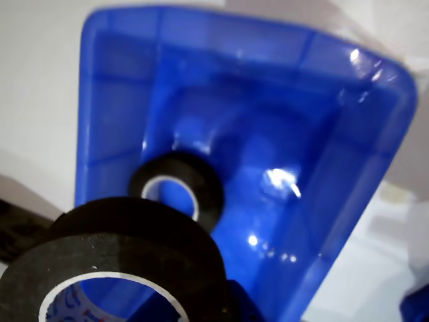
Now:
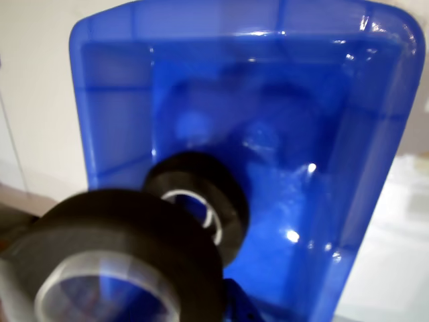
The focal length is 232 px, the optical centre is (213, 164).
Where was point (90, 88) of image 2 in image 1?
[96, 76]
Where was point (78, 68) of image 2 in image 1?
[88, 54]
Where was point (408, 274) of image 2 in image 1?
[362, 286]
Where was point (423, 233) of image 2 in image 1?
[380, 251]
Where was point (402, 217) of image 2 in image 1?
[364, 236]
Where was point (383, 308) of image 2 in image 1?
[337, 315]
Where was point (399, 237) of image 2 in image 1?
[359, 252]
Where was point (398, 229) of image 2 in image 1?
[359, 245]
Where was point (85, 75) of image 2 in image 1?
[94, 62]
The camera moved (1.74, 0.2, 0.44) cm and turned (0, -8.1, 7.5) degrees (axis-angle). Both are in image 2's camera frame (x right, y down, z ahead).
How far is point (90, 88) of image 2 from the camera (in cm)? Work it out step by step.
In image 1: (96, 76)
Lens distortion: small
Without the rotation = (96, 76) rotated by (0, 8.1, -7.5) degrees = (125, 94)
Parallax in x = 125 - 90 = 35 px
Pixels from centre = 125 - 213 = -88 px
Depth = (focal length * move right - pixels from centre * move ahead) / parallax = (232 * 1.74 - (-88) * 0.44) / 35 = (403.68 - (-38.72)) / 35 = 442.4 / 35 = 12.6 cm
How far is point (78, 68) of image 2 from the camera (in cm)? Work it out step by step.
In image 1: (88, 54)
Lens distortion: small
Without the rotation = (88, 54) rotated by (0, 8.1, -7.5) degrees = (115, 75)
Parallax in x = 115 - 78 = 37 px
Pixels from centre = 115 - 213 = -98 px
Depth = (focal length * move right - pixels from centre * move ahead) / parallax = (232 * 1.74 - (-98) * 0.44) / 37 = (403.68 - (-43.12)) / 37 = 446.8 / 37 = 12.1 cm
